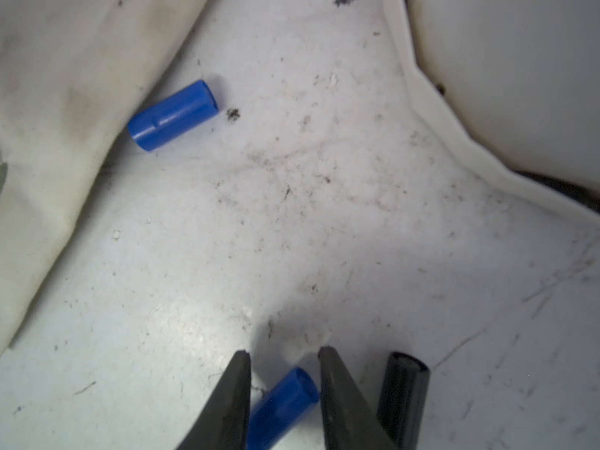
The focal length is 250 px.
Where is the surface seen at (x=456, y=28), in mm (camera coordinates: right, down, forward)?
(38, -46, 64)

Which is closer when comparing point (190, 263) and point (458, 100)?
point (458, 100)

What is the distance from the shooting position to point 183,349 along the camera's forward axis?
104 millimetres

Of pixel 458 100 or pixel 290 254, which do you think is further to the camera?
pixel 290 254

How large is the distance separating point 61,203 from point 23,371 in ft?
0.271

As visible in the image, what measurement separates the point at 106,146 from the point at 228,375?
0.293ft

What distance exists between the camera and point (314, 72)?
9.9cm

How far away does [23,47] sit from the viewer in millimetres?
95

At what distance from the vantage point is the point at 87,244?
107 millimetres

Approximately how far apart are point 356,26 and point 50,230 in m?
0.144

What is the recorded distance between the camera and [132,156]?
0.105 meters

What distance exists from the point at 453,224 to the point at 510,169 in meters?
0.023

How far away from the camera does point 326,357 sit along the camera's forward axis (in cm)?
8.7

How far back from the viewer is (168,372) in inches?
4.12

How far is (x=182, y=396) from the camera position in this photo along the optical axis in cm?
10.4

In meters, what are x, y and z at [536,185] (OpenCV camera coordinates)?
(0.065, -0.010, 0.075)
